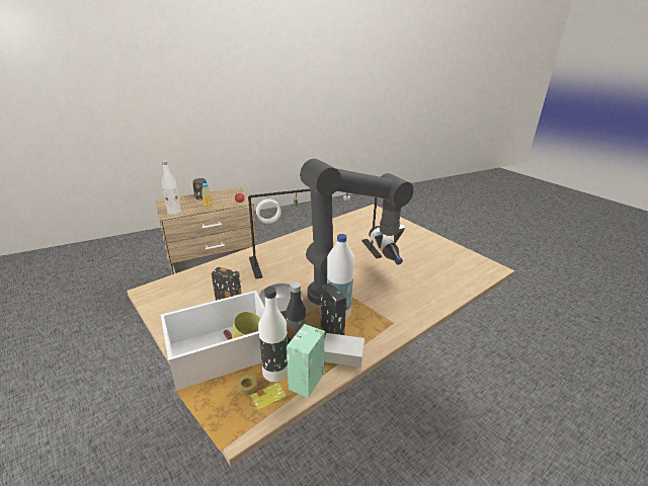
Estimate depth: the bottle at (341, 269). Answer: around 127 cm
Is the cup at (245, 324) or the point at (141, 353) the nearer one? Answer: the cup at (245, 324)
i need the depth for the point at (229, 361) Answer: around 114 cm
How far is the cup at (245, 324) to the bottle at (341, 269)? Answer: around 36 cm
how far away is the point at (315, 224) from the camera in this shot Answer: around 130 cm
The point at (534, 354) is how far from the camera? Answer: around 235 cm
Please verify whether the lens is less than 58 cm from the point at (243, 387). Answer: no
